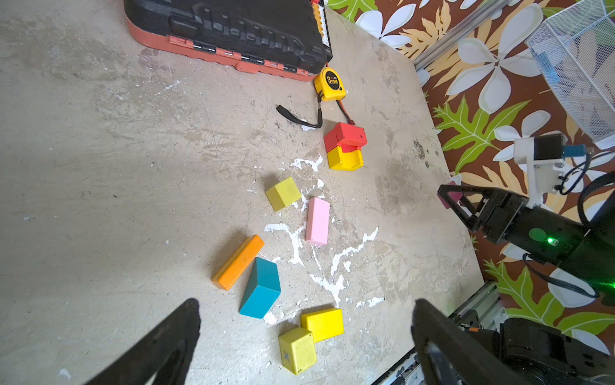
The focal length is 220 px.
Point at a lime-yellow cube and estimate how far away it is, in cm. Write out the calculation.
Pixel: (282, 194)
Endpoints: (270, 201), (296, 186)
Size in pixels = √((296 - 270)² + (201 - 186)²) = 30 px
Actual size ≈ 4.0 cm
Distance from the camera = focal length · actual size / size in pixels = 220 · 4.0 / 30 = 29.3 cm
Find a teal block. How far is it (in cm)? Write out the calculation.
Pixel: (263, 290)
Endpoints: (247, 285), (279, 295)
Size in pixels = √((279 - 247)² + (295 - 285)²) = 34 px
Actual size ≈ 3.7 cm
Distance from the camera = focal length · actual size / size in pixels = 220 · 3.7 / 34 = 23.9 cm
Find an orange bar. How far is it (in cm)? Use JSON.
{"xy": [242, 257], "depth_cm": 22.3}
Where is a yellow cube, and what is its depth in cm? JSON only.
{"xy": [323, 322], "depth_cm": 27.1}
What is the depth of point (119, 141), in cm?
21.4
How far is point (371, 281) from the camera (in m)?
0.360
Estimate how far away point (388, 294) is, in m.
0.375
